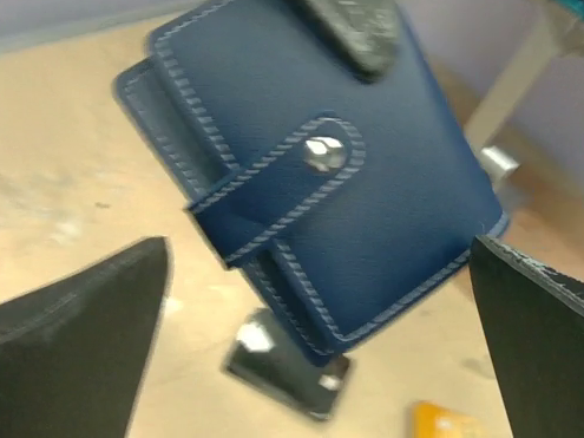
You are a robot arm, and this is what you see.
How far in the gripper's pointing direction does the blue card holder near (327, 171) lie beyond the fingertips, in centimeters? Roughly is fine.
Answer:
1 cm or so.
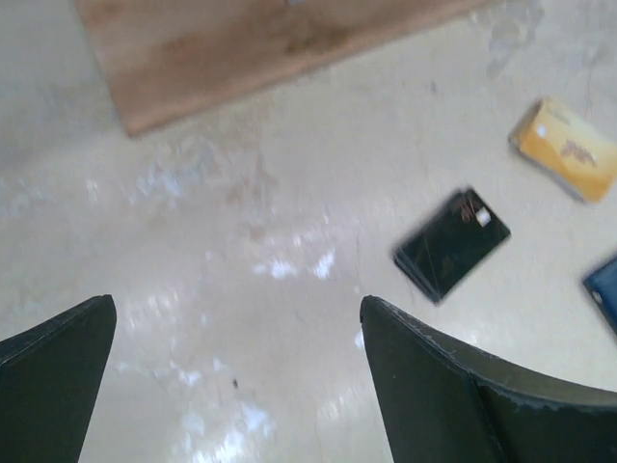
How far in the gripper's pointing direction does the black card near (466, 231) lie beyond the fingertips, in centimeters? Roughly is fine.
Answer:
15 cm or so.
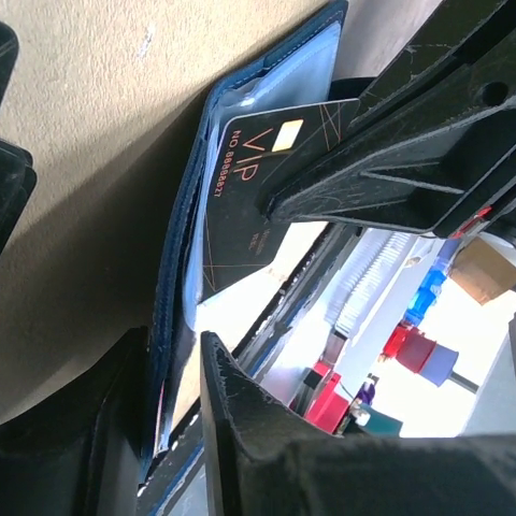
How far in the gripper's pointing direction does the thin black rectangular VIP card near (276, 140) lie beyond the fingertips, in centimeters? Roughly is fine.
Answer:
4 cm or so.
